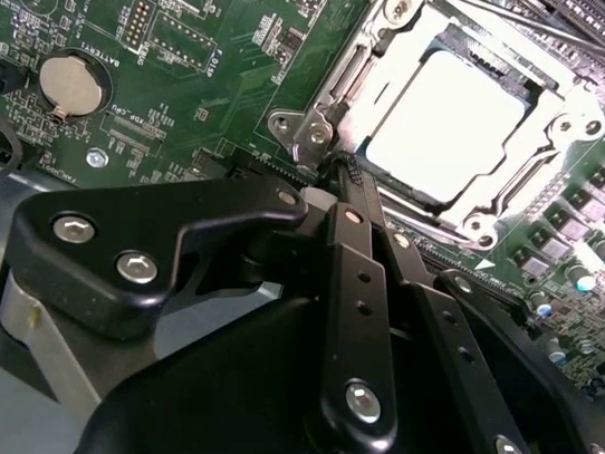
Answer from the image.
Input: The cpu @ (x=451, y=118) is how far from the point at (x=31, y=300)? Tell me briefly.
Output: Roughly 13 centimetres in a straight line.
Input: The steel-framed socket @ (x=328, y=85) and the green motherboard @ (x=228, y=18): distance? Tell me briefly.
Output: Straight line: 4 centimetres.
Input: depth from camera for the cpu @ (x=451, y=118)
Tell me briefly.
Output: It's about 14 centimetres away.
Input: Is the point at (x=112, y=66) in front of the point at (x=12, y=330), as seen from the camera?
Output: no
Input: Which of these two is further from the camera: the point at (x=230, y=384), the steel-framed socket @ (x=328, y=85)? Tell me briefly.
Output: I'd go with the steel-framed socket @ (x=328, y=85).
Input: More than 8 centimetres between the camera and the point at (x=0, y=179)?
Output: yes
